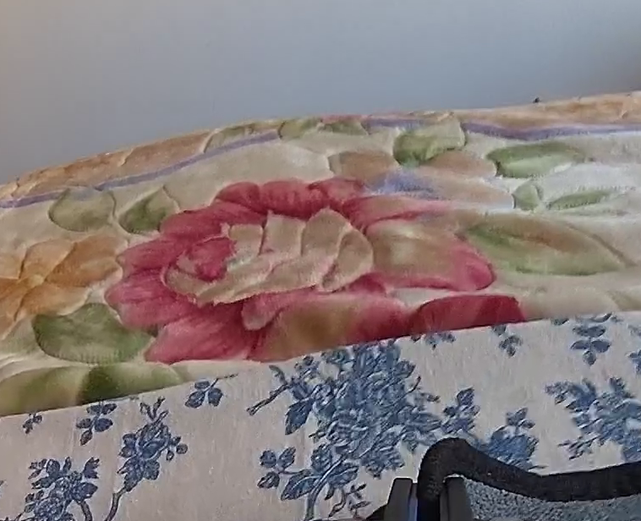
Can you tell how far the point at column 325, row 211 is from the camera? No need to be exact. Don't use digits.
four hundred eighty-eight millimetres
Need depth of the point at column 546, row 358 from the camera. No need to be exact. Don't use digits.
two hundred fifty-eight millimetres
Who's closer to the camera, the point at column 602, row 416 or the point at column 283, row 151?
the point at column 602, row 416
Does the gap between the lens and the point at column 97, row 503 exceed 500 millimetres? True or false?
false
Given the point at column 603, row 110 and the point at column 173, row 219, return the one farther from the camera.
the point at column 603, row 110
How far is the point at column 603, row 110 to the point at column 602, row 416? No need to be exact. Don't use digits.
five hundred three millimetres
